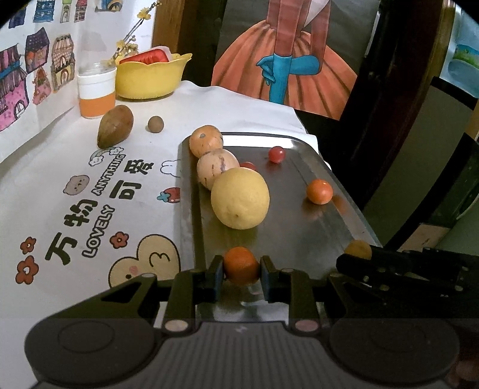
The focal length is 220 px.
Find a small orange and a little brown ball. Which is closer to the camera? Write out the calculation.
Small orange: at (241, 265), depth ≈ 13.9 cm
Little brown ball: at (156, 123), depth ≈ 32.4 cm
Compare the depths: 13.9 < 32.4
Closer to the camera: small orange
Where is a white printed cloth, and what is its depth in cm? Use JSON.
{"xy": [60, 168], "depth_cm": 23.0}
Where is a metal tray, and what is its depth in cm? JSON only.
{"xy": [192, 209], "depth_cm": 21.3}
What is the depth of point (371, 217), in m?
0.851
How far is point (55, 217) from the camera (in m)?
0.176
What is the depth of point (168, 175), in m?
0.261
